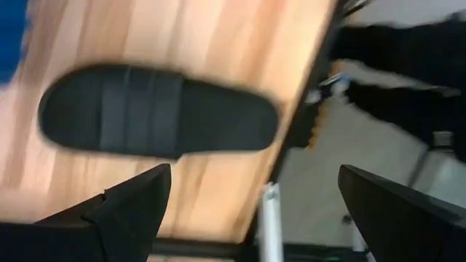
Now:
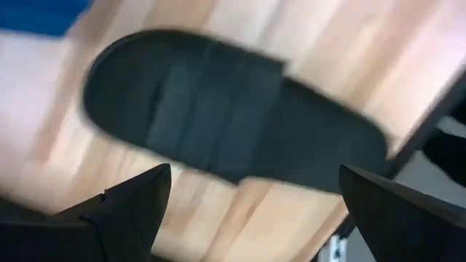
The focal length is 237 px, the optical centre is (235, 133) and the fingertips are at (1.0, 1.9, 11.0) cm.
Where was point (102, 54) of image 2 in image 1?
[47, 91]
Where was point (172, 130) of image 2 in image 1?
[118, 133]
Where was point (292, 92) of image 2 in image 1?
[195, 88]
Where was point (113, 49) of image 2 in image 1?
[56, 85]
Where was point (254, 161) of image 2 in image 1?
[181, 142]
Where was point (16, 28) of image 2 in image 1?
out of view
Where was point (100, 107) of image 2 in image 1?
[57, 130]
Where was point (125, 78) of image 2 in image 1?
[71, 104]
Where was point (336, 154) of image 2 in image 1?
[245, 124]
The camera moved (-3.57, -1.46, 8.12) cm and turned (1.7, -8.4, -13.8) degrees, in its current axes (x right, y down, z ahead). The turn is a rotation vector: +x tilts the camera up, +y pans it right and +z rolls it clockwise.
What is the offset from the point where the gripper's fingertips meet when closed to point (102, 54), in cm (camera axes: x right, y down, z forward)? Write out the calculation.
In image 1: (47, 91)
Lens distortion: small
Corrected for the turn = (47, 91) rotated by (-1.7, 8.4, 13.8) degrees = (111, 66)
Parallax in y = 66 − 54 = 12 px
Pixels from centre = 66 − 133 = -67 px
Depth = (focal length × move down − pixels from centre × move ahead) ÷ parallax = (237 × (-1.46) − (-67) × 8.12) ÷ 12 = (-346.02 − (-544.04)) ÷ 12 = 198.02 ÷ 12 = 16.5 cm
Right of the camera ≈ -9.4 cm
Down from the camera ≈ -5.6 cm
From the fingertips = (right, down, depth) − fingertips = (-9.4, -5.6, 16.5) − (1.0, 1.9, 11.0) = (-10.4, -7.5, 5.5) cm
Between the fingers? no
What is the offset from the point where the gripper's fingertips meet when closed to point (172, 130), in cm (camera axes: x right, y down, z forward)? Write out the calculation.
In image 1: (118, 133)
Lens distortion: small, but the parallax is too slight for a reliable depth
Depth ≈ 18.2 cm
Right of the camera = (x − centre x) × depth ÷ focal length = (172 − 235) × 18.2 ÷ 237 = -4.8 cm
Down from the camera = (y − centre y) × depth ÷ focal length = (130 − 133) × 18.2 ÷ 237 = -0.2 cm
From the fingertips = (right, down, depth) − fingertips = (-4.8, -0.2, 18.2) − (1.0, 1.9, 11.0) = (-5.8, -2.1, 7.2) cm
Between the fingers? no
